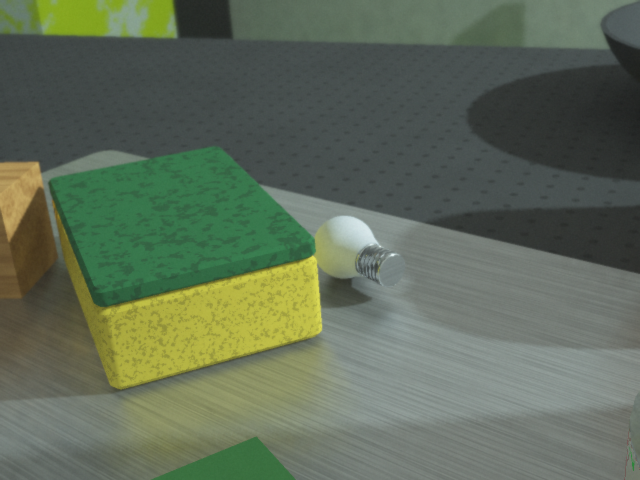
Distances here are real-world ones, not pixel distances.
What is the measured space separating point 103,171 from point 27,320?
6.3 cm

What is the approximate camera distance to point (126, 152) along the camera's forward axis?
0.468 metres

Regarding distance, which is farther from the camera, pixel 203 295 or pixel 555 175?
pixel 555 175

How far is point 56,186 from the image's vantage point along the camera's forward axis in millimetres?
323

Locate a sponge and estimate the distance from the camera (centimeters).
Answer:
[183, 264], 25.7 centimeters

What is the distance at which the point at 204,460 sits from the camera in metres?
0.185

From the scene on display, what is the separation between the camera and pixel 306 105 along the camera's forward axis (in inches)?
20.60

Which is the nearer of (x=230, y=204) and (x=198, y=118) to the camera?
(x=230, y=204)

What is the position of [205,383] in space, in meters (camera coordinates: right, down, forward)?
(-0.033, 0.041, 0.262)

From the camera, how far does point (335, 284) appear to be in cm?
31.2

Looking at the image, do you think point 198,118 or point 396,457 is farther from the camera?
point 198,118

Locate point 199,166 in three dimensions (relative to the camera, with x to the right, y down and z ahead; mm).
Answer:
(-44, -27, 332)

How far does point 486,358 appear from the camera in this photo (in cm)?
26.4

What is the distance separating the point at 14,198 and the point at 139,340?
91 millimetres

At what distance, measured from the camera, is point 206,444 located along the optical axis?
0.774 feet

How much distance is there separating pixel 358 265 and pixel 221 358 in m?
0.059

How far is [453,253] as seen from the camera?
32.8 cm

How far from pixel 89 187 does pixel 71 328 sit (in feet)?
0.173
